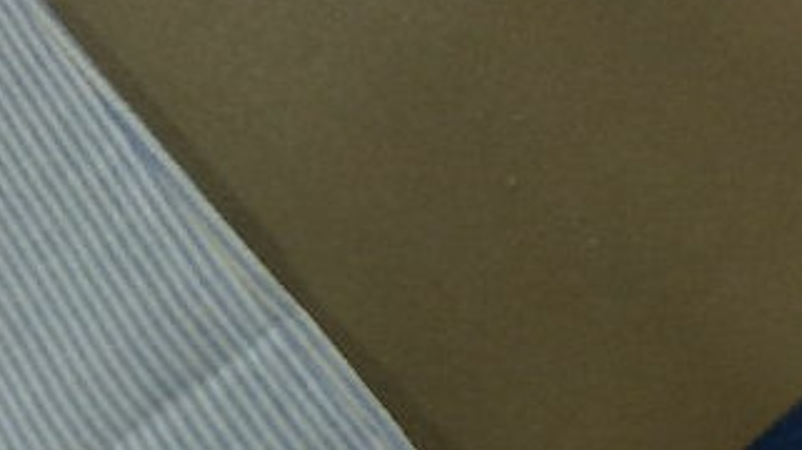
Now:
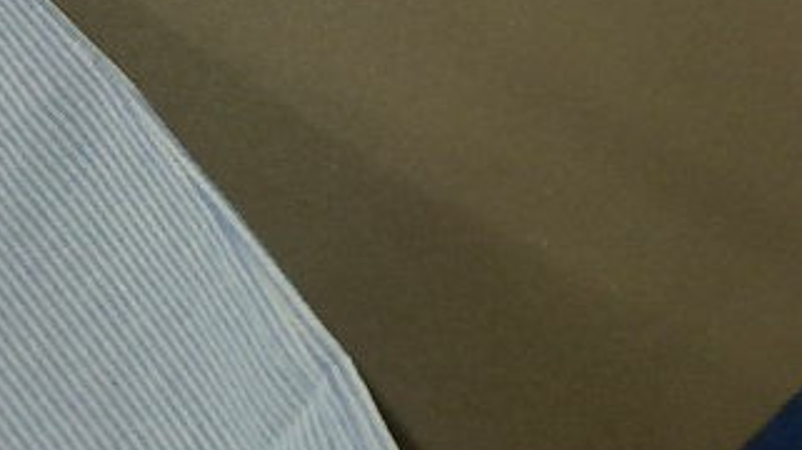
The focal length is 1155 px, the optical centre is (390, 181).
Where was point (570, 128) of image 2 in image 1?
[554, 41]
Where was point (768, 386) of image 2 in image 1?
[782, 374]
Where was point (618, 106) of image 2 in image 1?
[615, 16]
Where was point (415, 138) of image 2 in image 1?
[362, 45]
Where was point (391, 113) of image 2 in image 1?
[334, 13]
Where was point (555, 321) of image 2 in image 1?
[519, 278]
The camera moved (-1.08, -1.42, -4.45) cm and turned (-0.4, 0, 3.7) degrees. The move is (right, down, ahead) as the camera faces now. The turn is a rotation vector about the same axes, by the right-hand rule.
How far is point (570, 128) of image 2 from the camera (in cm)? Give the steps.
Same point in image 1: (554, 41)
Lens distortion: small
Corrected for the turn = (554, 41) rotated by (0.4, 0, -3.7) degrees = (545, 23)
Disparity in y = 23 - 128 = -105 px
Pixels from centre = 23 - 181 = -158 px
Depth = (focal length · move down - pixels from centre · move ahead) / disparity = (1155 · (-1.42) - (-158) · (-4.45)) / (-105) = (-1640.1 - 703.1) / (-105) = -2343.2 / (-105) = 22.3 cm
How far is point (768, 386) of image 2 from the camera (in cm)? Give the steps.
Same point in image 1: (782, 374)
Lens distortion: small
Corrected for the turn = (782, 374) rotated by (0.4, 0, -3.7) degrees = (793, 340)
Disparity in y = 340 - 386 = -46 px
Pixels from centre = 340 - 181 = 159 px
Depth = (focal length · move down - pixels from centre · move ahead) / disparity = (1155 · (-1.42) - 159 · (-4.45)) / (-46) = (-1640.1 - (-707.55)) / (-46) = -932.55 / (-46) = 20.3 cm
